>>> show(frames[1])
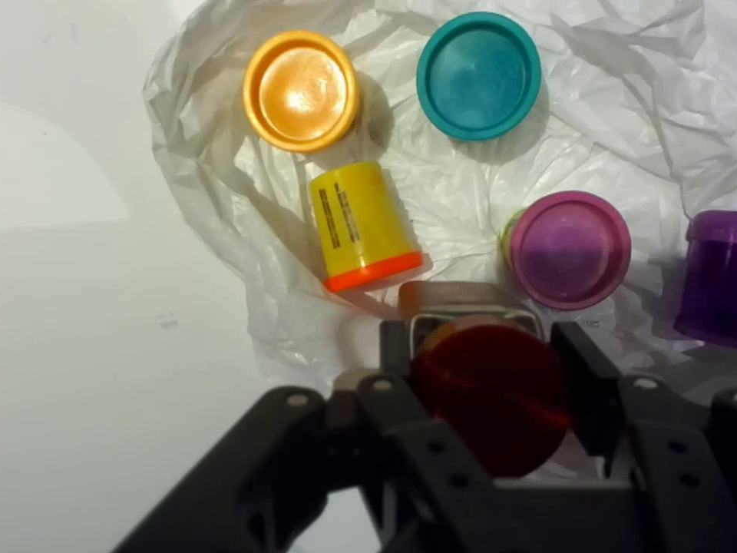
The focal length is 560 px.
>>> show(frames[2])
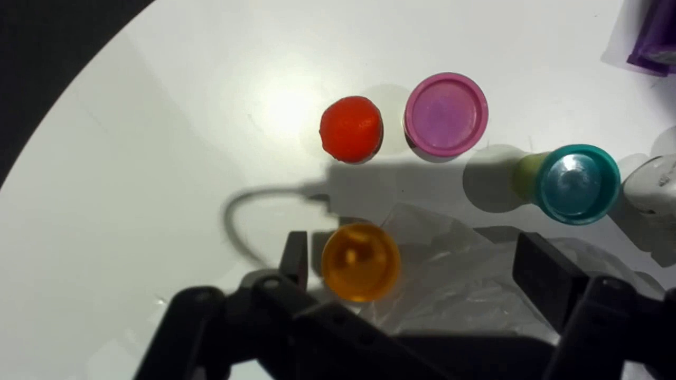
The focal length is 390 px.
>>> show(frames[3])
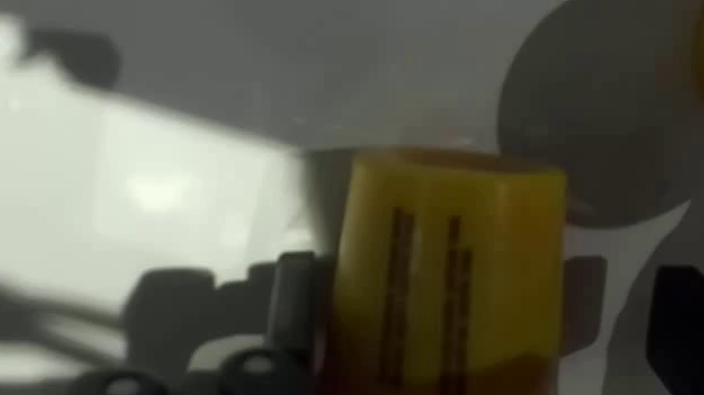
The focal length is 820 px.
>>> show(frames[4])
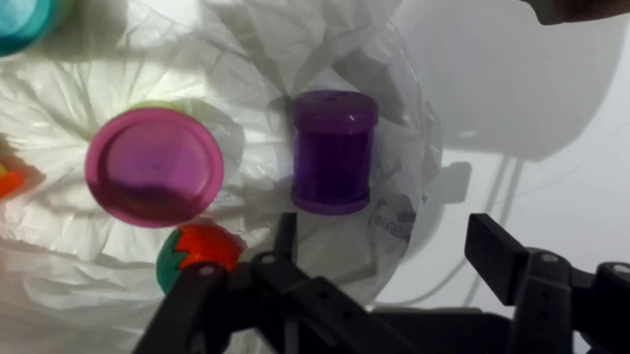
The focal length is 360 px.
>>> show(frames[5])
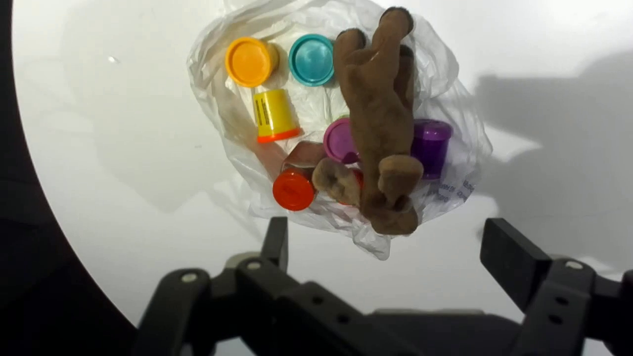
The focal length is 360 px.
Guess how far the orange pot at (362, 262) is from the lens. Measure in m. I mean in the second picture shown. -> About 0.246 m
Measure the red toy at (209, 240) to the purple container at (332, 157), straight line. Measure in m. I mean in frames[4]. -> About 0.083 m
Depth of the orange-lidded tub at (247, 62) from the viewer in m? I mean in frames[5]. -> About 0.387 m
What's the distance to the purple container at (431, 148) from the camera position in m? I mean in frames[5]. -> About 0.396 m
